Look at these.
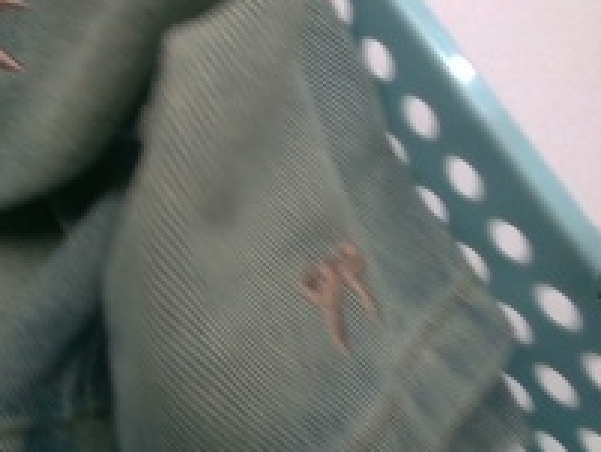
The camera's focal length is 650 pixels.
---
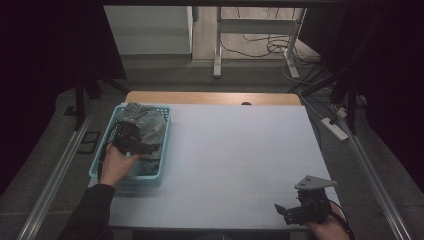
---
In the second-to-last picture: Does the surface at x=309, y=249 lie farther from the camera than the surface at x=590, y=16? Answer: No
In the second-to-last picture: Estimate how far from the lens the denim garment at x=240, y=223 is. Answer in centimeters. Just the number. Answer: 10.2
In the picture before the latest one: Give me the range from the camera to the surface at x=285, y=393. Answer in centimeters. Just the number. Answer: 9.8
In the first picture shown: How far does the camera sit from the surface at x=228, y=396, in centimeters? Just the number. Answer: 9.4
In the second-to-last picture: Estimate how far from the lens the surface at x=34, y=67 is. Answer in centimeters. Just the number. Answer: 12.2
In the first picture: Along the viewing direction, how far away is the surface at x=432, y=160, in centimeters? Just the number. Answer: 13.7
